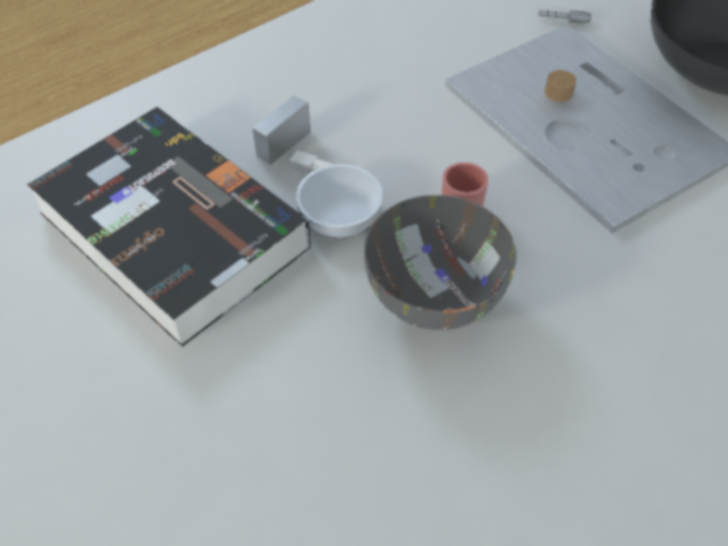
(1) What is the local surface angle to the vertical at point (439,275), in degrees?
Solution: 89
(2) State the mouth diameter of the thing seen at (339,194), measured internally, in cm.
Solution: 6.2
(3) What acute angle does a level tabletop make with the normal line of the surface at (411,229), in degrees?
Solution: 26
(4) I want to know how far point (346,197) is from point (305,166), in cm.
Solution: 4.6
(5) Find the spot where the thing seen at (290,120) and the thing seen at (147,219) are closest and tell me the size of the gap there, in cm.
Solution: 3.7
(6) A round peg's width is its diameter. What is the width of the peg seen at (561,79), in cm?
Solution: 2.5
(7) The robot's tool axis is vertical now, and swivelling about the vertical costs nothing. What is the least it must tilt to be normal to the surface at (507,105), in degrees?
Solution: 0
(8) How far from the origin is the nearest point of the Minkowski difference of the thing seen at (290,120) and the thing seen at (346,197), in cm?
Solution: 4.8
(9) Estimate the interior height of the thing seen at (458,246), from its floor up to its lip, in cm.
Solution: 5.1
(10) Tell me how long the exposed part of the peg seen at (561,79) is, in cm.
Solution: 1.5
